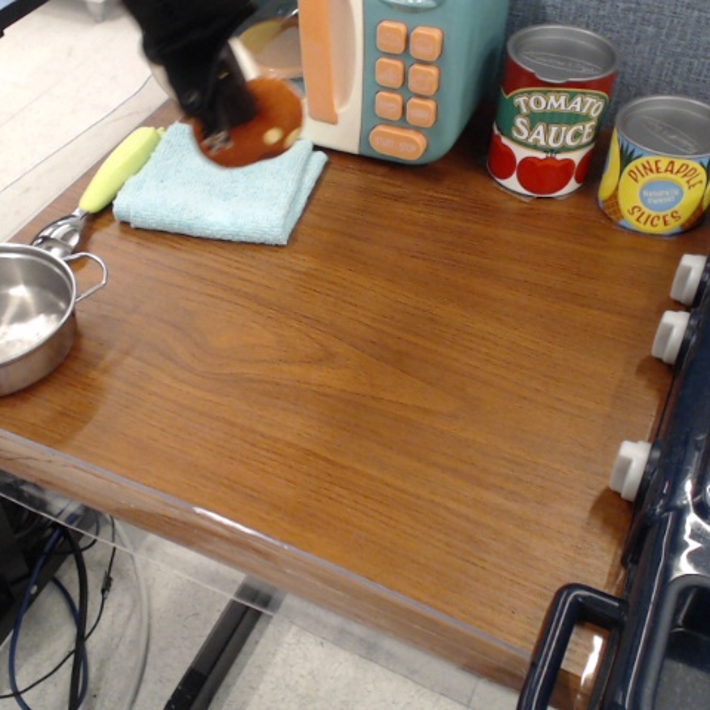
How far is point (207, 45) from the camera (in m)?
0.370
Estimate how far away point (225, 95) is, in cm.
40.0
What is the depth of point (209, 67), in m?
0.365
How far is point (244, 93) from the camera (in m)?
0.403
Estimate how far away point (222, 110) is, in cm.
38.3
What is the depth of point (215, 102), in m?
0.382
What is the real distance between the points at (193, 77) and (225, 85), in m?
0.030
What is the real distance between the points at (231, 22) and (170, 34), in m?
0.026
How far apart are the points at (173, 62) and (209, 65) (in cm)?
1.7
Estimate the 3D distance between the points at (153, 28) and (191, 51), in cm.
1.7
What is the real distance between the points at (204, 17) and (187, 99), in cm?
3.6
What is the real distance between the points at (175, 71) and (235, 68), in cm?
3.1
